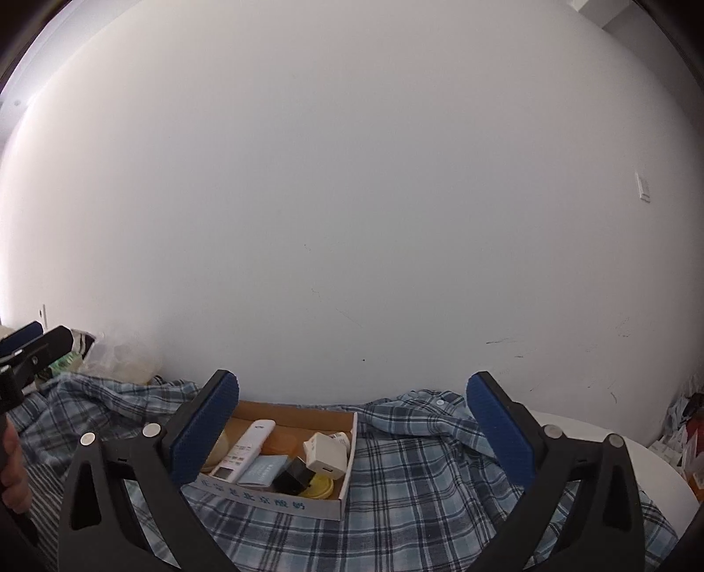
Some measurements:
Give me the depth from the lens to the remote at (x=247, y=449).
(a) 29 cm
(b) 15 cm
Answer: a
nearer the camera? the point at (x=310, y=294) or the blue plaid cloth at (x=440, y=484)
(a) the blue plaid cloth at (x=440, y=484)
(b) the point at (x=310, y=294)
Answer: a
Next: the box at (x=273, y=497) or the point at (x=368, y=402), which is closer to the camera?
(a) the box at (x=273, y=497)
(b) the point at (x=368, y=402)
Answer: a
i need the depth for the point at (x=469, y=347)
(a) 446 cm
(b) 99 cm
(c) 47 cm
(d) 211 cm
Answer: c
